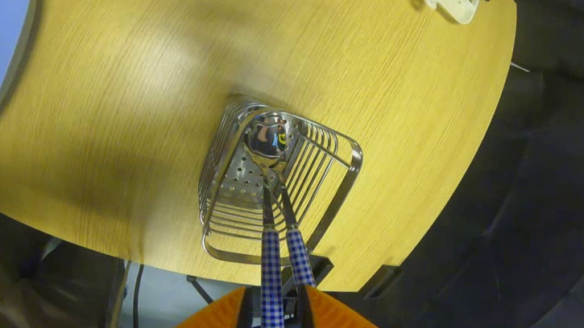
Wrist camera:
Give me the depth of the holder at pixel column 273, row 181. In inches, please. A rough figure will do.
The camera is 10 inches from the holder at pixel column 273, row 181.
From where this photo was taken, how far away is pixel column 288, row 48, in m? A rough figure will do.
0.22 meters or so.
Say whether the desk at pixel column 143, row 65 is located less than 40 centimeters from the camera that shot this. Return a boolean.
True
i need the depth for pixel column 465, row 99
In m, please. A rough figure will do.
I'd estimate 0.30 meters.
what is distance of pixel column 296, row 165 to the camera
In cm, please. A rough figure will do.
It's 26 centimeters away.
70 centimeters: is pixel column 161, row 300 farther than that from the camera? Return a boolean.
True
